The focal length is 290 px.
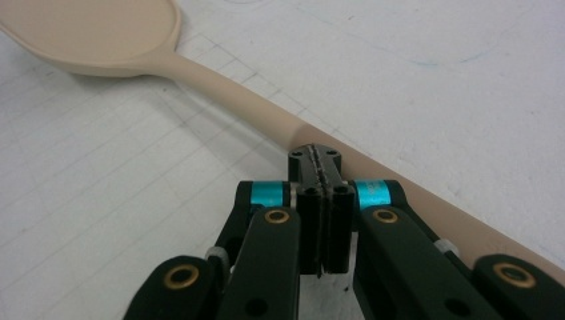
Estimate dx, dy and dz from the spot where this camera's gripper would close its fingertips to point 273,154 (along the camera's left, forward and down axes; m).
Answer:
(0.012, 0.012, -0.009)

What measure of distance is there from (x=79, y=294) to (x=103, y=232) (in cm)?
2.3

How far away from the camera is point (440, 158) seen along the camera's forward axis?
0.118 metres

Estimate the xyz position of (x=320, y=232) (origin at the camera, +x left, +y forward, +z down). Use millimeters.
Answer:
(-10, 75, 19)

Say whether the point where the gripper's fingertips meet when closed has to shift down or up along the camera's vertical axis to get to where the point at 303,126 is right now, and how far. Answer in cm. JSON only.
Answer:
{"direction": "up", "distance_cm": 2.0}

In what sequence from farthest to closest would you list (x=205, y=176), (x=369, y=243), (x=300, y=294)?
(x=205, y=176) > (x=300, y=294) > (x=369, y=243)

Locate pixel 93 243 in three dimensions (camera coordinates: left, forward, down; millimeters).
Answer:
(75, 115, 33)

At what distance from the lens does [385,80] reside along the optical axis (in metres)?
0.145

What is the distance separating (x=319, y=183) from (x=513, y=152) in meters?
0.091

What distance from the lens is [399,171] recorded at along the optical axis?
11.7 cm

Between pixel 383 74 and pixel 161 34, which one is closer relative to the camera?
pixel 383 74

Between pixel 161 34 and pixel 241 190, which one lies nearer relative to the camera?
pixel 241 190

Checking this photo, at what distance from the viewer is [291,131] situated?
11.4 cm

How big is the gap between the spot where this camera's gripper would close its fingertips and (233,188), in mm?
31

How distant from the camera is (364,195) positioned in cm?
7.6

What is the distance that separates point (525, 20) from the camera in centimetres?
15.7

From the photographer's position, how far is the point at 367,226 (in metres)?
0.065

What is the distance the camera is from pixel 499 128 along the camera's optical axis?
0.122m

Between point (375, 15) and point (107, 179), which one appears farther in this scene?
point (375, 15)

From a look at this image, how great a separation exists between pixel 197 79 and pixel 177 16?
6.8cm

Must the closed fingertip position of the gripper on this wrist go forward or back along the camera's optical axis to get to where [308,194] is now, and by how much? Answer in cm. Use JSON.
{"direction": "back", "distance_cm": 3.8}

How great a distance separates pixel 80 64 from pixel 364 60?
0.156 meters

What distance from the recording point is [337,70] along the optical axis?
153 mm

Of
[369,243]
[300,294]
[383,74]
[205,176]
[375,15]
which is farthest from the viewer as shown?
[375,15]

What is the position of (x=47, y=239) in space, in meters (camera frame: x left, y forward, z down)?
(0.097, 0.118, 0.033)

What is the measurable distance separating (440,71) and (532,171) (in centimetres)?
6.2
